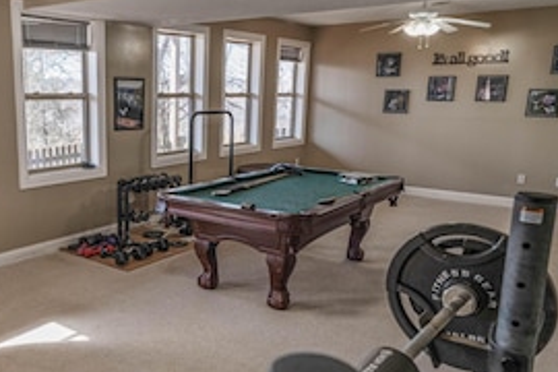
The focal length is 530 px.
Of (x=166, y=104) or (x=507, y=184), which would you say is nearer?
(x=166, y=104)

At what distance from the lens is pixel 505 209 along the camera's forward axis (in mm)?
7439

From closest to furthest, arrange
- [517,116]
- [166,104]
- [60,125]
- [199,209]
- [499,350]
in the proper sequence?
[499,350]
[199,209]
[60,125]
[166,104]
[517,116]

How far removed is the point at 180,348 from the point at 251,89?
16.5 ft

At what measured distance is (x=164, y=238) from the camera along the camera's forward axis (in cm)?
527

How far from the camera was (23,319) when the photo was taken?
3323 millimetres

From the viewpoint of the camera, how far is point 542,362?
347 cm

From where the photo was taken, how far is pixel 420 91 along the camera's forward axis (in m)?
8.12

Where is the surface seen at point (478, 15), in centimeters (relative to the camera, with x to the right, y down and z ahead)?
(247, -223, 765)

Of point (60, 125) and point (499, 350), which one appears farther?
point (60, 125)

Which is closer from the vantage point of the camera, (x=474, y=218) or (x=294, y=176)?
(x=294, y=176)

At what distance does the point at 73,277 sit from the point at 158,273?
71cm

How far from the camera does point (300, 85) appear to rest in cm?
871

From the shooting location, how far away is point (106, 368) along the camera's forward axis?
2843 millimetres

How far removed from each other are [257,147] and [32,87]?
3.82m

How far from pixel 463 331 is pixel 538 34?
7.06m

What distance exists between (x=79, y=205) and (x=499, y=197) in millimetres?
5515

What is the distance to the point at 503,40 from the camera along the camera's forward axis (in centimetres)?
751

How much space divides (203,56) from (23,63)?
8.44ft

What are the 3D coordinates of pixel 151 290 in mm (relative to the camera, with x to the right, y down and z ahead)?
(-1018, 818, 4030)

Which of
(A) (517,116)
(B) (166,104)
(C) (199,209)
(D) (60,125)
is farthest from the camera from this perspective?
(A) (517,116)

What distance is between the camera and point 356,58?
851 cm

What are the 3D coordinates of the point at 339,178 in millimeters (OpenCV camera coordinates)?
(511, -70, 5267)
